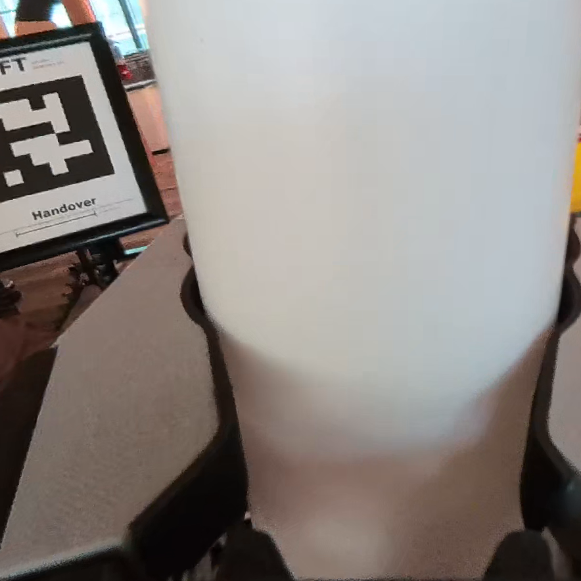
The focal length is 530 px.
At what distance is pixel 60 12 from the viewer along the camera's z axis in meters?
5.19

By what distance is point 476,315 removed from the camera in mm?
80

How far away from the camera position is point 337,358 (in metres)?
0.09

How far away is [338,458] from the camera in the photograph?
95 millimetres

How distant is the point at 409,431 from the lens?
3.52 inches

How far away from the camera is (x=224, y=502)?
0.253 feet

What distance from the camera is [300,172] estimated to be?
7.1 centimetres

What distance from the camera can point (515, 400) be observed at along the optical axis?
0.09m
